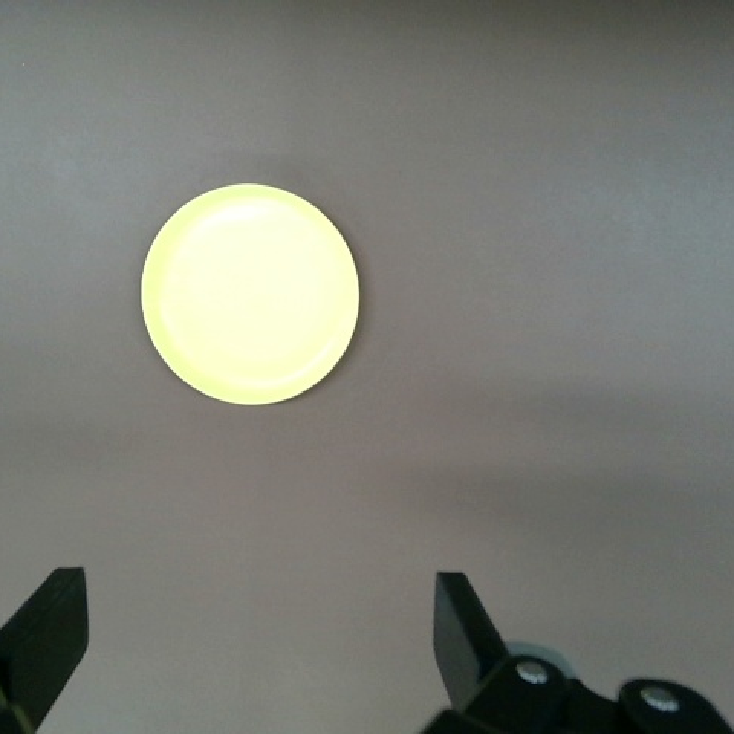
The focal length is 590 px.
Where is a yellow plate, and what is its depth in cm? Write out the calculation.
Pixel: (250, 289)
Opposite edges: (173, 217), (327, 372)
Apparent span = sqrt((327 - 173)^2 + (372 - 217)^2) = 218 px
True span ≈ 18.5 cm
Distance = focal length * true span / apparent span = 590 * 18.5 / 218 = 50.1 cm
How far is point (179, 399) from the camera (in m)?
0.54
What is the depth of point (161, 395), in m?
0.54
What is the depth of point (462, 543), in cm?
54.1
